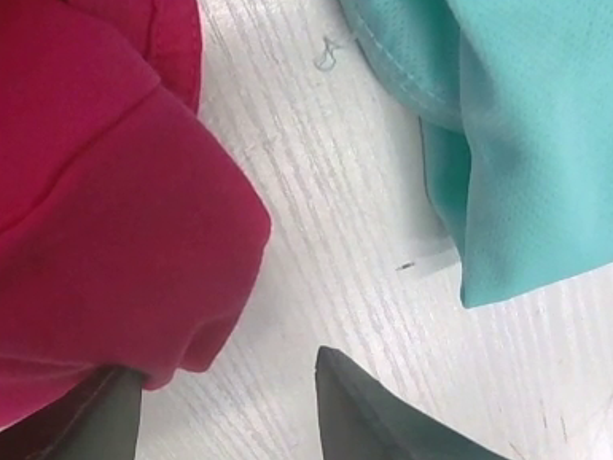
Which object has the greater depth, the spot at pixel (293,128) or the spot at pixel (572,307)? Tell me briefly. -> The spot at pixel (572,307) is further away.
depth from camera for the spot at pixel (88,244)
Roughly is fine. Tell me briefly. -> Somewhere near 13 cm.
The spot at pixel (285,328) or the spot at pixel (169,239), farther from camera? Tell me briefly. -> That would be the spot at pixel (285,328).
